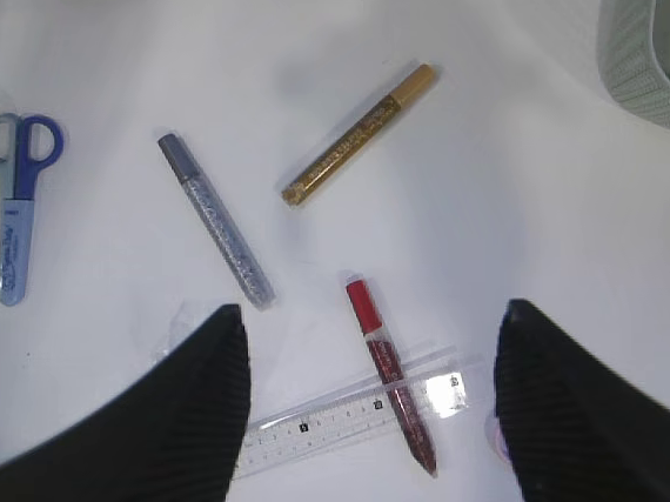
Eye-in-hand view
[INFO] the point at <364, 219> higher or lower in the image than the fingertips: higher
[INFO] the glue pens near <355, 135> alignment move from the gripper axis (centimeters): left: 0.4, down: 4.6
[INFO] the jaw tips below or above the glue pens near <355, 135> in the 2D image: below
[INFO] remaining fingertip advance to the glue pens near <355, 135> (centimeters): 26.1
